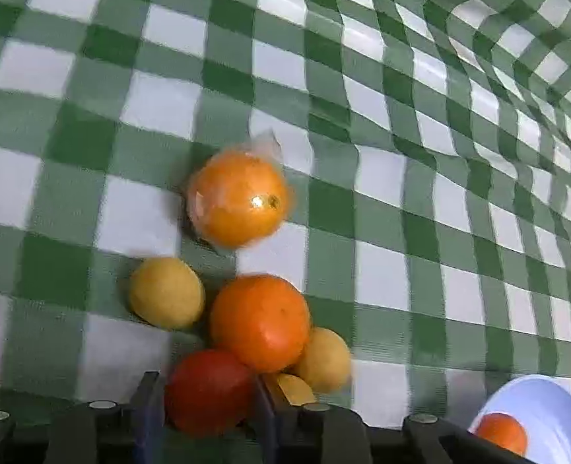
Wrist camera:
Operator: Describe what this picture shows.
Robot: Several round orange, red and yellowish fruit-like items sit on a checked cloth, with dark gripper parts at the bottom edge and part of a pale dish holding an orange item in the lower right corner.
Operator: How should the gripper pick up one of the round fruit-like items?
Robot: It should close slowly and grip lightly around the sides, so the item isn't squashed and doesn't roll away.
Operator: What's the z-distance of the surface at 488,61 from the camera, in cm? Answer in a sentence.
Robot: From the lens, the surface at 488,61 is about 42.3 centimetres away.
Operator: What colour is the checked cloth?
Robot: The checked cloth is green and white.
